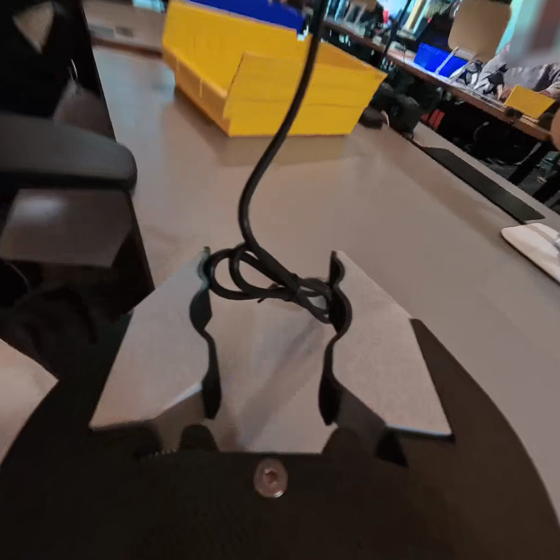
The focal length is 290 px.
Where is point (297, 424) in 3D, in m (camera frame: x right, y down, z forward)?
(0.010, 0.085, 0.173)

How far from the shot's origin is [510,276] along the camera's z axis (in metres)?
0.368

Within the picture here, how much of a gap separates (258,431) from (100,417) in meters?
0.119

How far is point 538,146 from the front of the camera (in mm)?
1663

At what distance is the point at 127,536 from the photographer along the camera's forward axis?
43 millimetres

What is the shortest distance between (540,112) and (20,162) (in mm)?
2325

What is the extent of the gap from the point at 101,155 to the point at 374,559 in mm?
313

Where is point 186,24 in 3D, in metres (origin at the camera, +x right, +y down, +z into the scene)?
(-0.143, -0.388, 0.434)

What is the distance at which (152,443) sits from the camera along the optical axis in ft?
0.203

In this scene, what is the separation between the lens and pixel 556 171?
5.331 feet

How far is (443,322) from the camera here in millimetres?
273

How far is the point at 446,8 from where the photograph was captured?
2.926m

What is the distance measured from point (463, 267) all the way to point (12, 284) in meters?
0.463

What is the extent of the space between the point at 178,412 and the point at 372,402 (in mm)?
44

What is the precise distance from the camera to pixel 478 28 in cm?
158.5

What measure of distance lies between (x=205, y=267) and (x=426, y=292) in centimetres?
25.0

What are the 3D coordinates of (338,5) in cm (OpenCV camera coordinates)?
(61.4, -292.1, 307.7)

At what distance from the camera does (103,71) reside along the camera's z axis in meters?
0.425
